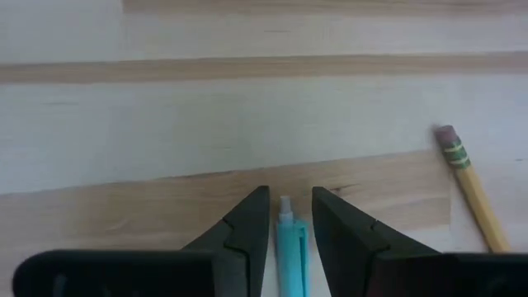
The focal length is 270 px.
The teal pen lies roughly 0.018 m from the fingertips.
